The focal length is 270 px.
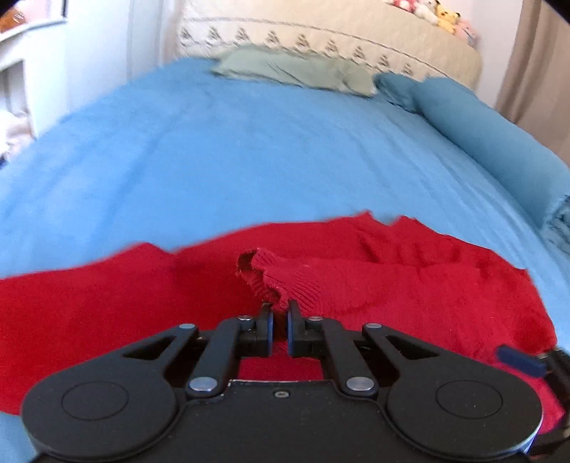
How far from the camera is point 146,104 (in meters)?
0.499

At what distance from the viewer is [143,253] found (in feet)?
0.685

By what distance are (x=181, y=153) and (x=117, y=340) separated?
29.2 centimetres

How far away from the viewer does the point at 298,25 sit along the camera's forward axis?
3.233 feet

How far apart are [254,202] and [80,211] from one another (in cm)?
21.0

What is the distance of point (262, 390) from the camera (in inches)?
2.31

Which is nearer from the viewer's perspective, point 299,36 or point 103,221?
point 103,221

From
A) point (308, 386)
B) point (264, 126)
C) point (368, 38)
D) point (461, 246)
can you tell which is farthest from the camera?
point (368, 38)

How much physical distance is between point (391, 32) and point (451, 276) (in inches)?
56.91

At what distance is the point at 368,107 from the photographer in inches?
31.31

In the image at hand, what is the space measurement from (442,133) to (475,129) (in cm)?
17.7

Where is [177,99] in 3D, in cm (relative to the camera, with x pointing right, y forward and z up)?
(-26.5, 54.8, 36.2)

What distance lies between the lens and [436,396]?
4.9 centimetres

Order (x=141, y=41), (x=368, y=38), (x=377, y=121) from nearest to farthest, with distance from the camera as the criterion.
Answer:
(x=377, y=121), (x=141, y=41), (x=368, y=38)

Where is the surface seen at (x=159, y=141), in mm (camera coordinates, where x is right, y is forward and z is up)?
(-204, 375, 168)

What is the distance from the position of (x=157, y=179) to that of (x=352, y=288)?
26.5 cm

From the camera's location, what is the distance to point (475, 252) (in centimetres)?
29.7

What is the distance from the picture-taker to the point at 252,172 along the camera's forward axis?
0.347 meters

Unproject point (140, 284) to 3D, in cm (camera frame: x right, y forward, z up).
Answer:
(-11.5, 18.7, -3.2)

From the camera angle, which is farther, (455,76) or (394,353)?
(455,76)

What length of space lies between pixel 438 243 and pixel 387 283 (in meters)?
0.135

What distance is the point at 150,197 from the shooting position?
27.5 centimetres

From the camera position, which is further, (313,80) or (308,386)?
(313,80)
